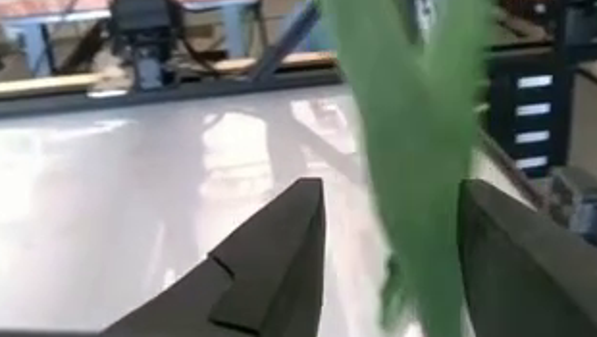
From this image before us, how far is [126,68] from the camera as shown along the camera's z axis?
0.91 m

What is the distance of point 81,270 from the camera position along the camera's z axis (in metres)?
0.51

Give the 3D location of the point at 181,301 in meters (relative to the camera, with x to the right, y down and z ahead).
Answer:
(-0.012, 0.013, 0.066)

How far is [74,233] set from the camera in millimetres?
561

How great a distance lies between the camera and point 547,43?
887 millimetres

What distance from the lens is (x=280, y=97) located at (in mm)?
826

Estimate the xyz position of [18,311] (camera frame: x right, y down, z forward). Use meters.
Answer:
(-0.199, 0.100, 0.471)

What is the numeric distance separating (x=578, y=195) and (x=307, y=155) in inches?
11.59

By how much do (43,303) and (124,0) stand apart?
1.391ft

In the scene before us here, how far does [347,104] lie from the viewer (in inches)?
30.95

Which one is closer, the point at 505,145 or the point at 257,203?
the point at 257,203

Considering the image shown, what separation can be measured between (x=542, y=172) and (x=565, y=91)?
5.03 inches

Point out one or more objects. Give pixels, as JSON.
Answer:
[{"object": "dark tulip", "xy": [395, 41]}]

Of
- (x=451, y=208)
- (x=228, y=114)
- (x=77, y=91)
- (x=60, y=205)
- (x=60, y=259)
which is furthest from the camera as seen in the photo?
(x=77, y=91)

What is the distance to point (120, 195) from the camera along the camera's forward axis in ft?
2.02

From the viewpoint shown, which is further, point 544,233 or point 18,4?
point 18,4

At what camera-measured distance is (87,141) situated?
0.75 metres

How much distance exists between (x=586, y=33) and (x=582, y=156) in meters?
1.71
